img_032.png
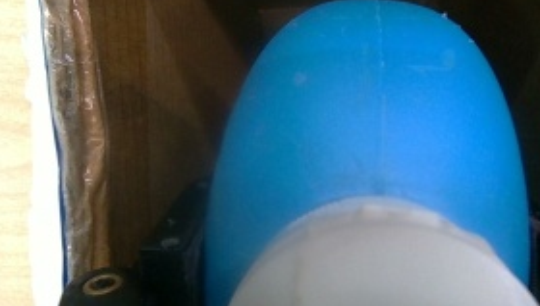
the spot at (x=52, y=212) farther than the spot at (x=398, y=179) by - 197 millimetres
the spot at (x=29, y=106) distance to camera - 271 millimetres
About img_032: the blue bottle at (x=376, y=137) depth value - 68 millimetres
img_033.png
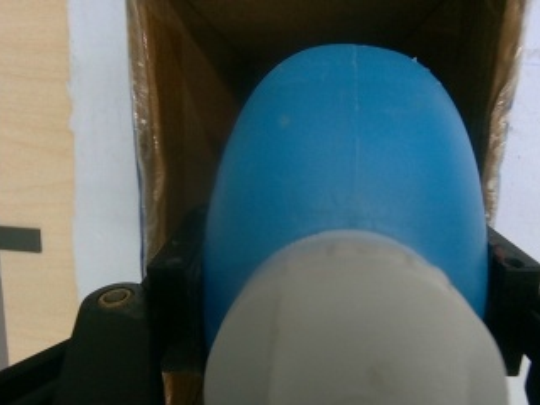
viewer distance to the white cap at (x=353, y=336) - 48 millimetres
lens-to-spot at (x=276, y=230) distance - 67 millimetres
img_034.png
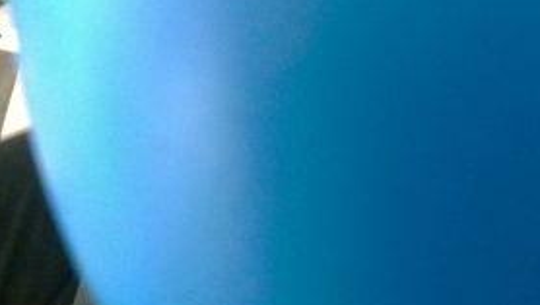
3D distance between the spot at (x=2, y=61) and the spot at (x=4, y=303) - 1453 millimetres
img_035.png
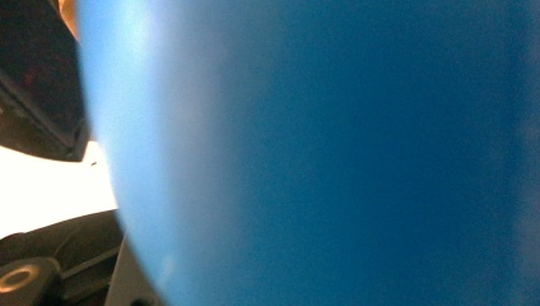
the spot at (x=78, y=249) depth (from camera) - 376 millimetres
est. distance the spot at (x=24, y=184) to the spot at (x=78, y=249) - 1224 millimetres
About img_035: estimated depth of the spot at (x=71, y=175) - 1274 millimetres
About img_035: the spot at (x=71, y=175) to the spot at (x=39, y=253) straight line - 1092 millimetres
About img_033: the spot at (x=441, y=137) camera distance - 71 millimetres
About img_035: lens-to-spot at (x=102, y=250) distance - 388 millimetres
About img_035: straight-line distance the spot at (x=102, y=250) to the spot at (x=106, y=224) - 36 millimetres
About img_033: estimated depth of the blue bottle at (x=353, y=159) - 67 millimetres
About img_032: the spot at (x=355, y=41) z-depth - 76 millimetres
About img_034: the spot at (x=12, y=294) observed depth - 401 millimetres
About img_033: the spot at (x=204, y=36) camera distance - 144 millimetres
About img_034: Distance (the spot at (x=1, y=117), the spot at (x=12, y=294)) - 1183 millimetres
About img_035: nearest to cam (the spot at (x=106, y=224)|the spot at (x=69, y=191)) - the spot at (x=106, y=224)
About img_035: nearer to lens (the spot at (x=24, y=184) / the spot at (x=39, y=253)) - the spot at (x=39, y=253)
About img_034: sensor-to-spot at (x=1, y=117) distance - 1386 millimetres
